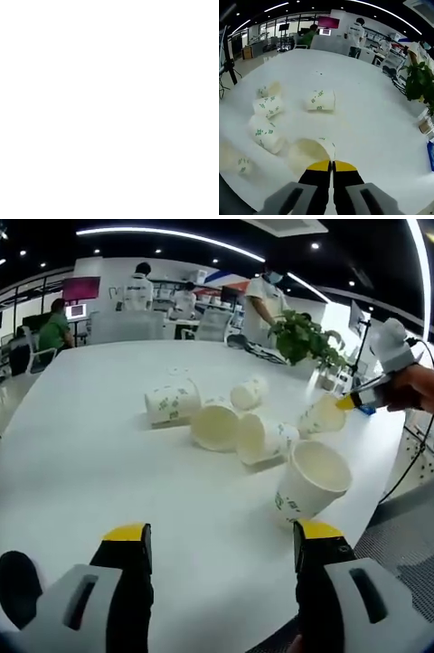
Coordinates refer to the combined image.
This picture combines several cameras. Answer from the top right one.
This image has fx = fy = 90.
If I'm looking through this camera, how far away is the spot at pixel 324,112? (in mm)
297mm
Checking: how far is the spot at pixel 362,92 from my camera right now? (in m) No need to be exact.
0.41m
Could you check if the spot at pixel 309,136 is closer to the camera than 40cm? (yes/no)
yes
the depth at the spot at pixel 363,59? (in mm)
2131mm
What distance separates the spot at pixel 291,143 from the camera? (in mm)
211mm
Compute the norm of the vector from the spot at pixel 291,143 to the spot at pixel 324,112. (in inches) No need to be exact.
6in
